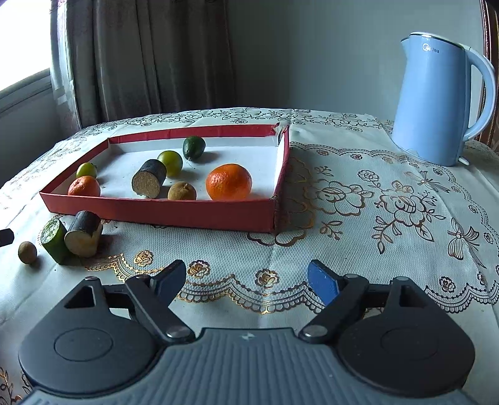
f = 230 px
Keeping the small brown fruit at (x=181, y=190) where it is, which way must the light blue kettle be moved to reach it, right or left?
Left.
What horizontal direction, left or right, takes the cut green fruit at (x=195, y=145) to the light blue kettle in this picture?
Right.
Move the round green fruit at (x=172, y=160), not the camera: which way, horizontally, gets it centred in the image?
Right.
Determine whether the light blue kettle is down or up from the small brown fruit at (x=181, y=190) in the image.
Up.
